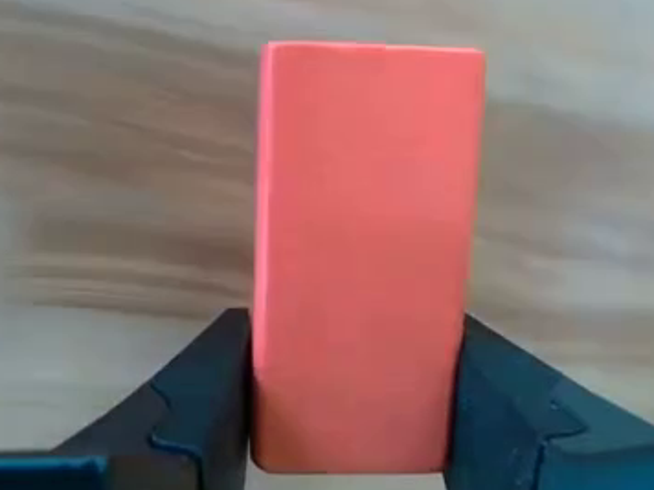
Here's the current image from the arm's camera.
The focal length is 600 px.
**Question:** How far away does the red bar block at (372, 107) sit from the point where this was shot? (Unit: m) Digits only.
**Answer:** 0.079

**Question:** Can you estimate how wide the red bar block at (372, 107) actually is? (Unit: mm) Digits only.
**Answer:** 29

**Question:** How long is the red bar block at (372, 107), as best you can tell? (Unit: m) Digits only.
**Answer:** 0.060

